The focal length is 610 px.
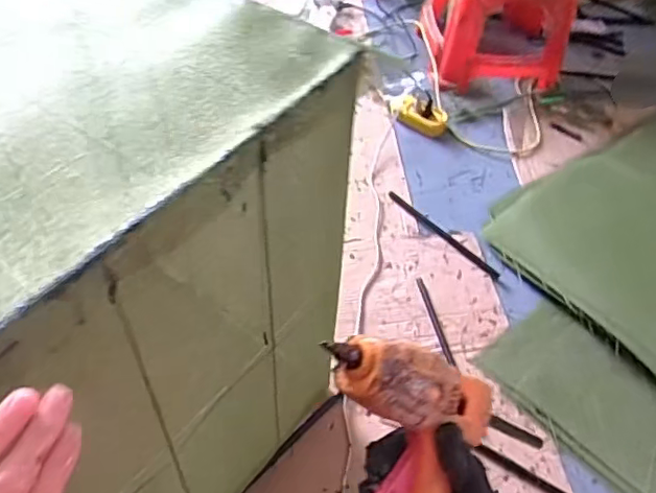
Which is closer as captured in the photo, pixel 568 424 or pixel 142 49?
pixel 142 49

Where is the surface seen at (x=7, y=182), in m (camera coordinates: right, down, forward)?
(-0.201, -0.040, 0.384)

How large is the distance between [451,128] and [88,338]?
1.093m

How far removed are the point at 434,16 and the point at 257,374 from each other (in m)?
1.126

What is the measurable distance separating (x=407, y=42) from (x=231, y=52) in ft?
3.850

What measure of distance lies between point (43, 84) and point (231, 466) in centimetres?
48.1

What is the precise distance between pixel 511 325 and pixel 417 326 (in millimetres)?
153

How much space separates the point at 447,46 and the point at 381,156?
12.71 inches

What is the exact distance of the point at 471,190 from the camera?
1.208 meters

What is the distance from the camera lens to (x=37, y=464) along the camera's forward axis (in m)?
0.294

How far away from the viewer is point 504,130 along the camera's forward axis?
132.5 centimetres

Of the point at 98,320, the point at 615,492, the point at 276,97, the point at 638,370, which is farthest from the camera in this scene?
the point at 638,370

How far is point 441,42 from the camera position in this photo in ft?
4.601

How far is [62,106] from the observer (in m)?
0.433

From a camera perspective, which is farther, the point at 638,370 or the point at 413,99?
the point at 413,99

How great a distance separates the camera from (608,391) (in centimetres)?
91.9

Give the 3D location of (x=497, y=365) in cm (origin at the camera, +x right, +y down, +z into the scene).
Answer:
(27.0, 18.9, 97.3)

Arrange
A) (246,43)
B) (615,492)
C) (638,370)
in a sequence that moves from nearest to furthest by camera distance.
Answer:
(246,43)
(615,492)
(638,370)

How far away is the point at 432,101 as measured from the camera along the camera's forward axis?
1324 millimetres

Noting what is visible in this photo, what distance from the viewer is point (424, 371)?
0.406 meters

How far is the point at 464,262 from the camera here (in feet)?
3.597

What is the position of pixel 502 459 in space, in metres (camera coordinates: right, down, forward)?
(0.247, 0.301, 0.865)

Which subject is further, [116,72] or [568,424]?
[568,424]
